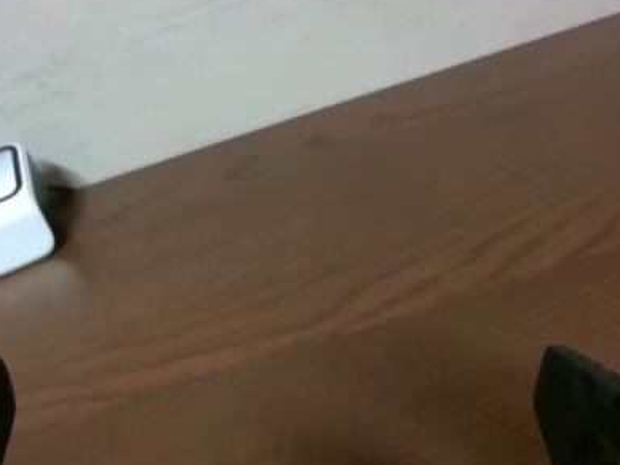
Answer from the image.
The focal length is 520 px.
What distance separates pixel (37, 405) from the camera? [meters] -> about 0.337 m
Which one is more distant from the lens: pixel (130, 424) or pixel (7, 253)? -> pixel (7, 253)
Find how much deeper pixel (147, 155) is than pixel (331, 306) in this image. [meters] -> about 0.254 m
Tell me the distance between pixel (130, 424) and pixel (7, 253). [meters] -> about 0.259 m
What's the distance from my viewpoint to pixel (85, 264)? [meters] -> about 0.463 m
